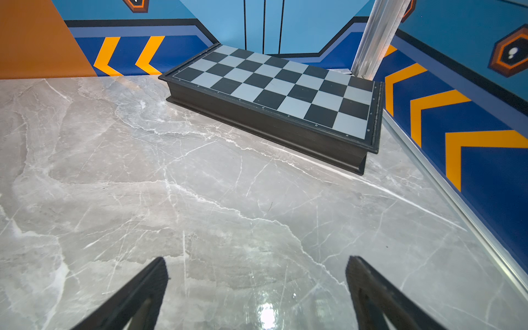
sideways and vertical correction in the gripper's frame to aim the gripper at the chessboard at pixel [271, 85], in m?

0.017 m to the right; 0.058 m up

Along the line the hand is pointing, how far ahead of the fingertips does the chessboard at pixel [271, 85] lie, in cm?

23.2 cm

